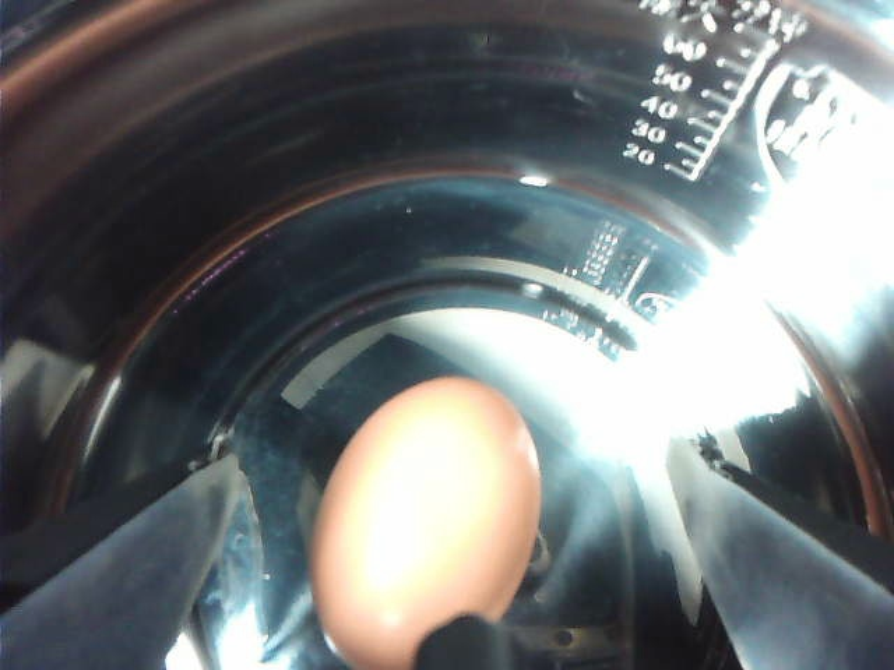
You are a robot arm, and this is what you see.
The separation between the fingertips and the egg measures 2.9 cm.
